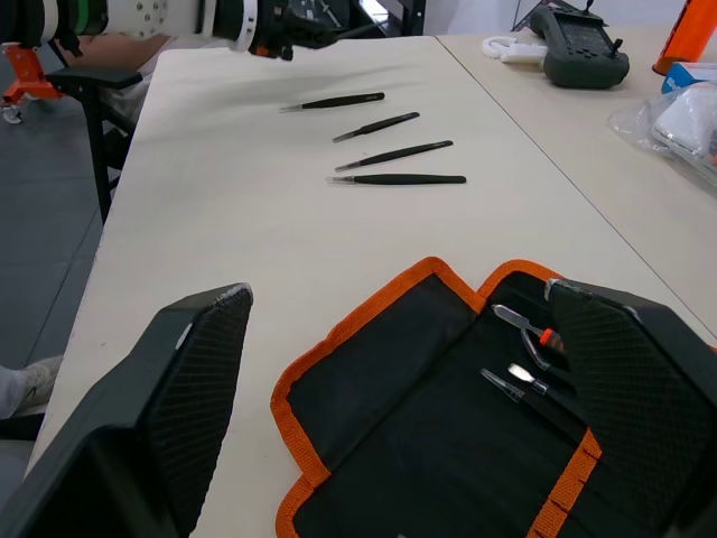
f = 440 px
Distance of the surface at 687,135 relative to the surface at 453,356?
about 33.5 cm
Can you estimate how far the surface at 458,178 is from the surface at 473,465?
about 24.6 cm
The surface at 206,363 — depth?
about 7.4 cm
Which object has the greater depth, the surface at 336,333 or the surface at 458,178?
the surface at 458,178
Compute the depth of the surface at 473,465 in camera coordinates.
about 20.9 cm
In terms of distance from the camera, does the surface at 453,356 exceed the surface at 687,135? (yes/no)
no
